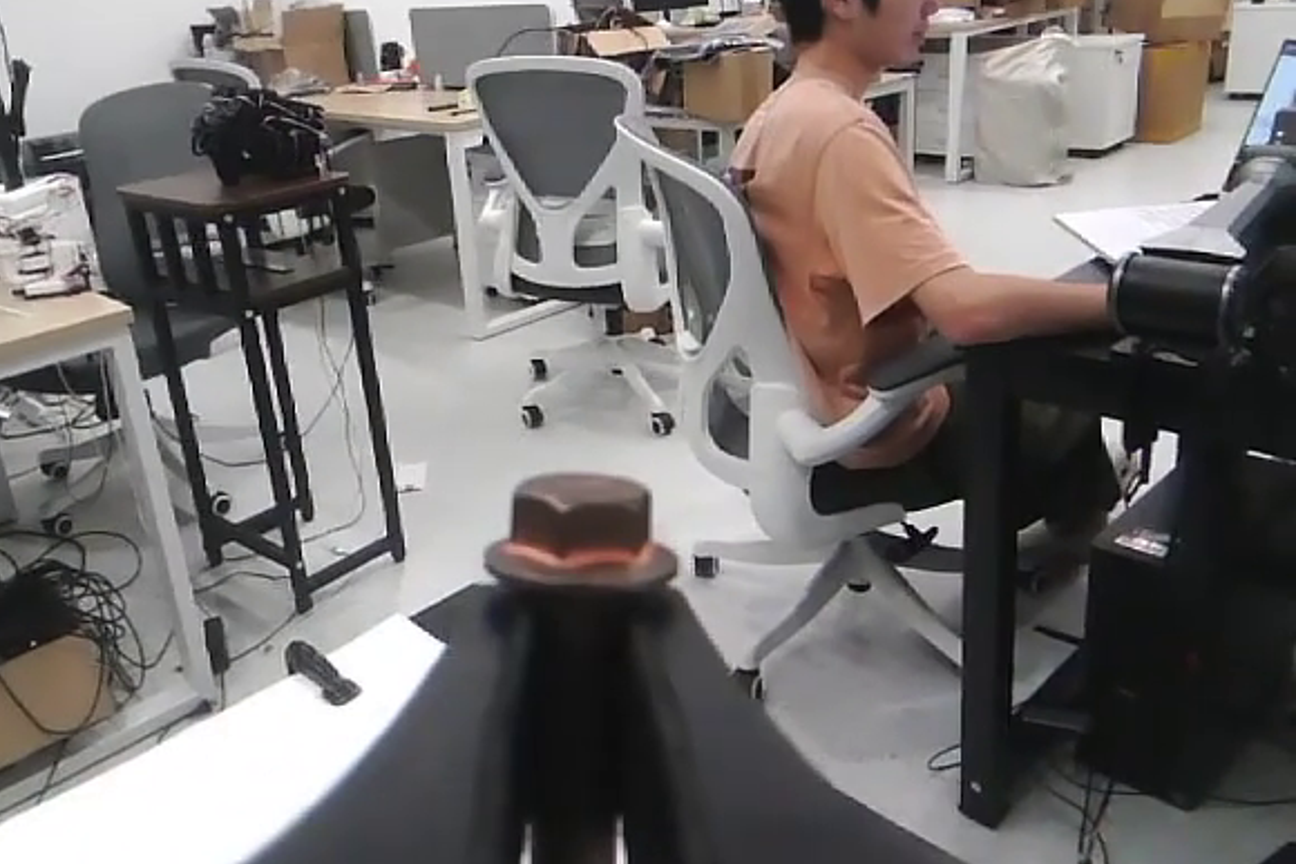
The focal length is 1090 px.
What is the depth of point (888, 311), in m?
1.406
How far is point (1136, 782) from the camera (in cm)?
157.9
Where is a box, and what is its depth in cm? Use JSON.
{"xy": [1174, 68], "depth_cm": 551.2}
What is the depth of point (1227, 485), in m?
1.654
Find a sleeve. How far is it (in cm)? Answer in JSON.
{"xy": [890, 246], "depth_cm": 134.8}
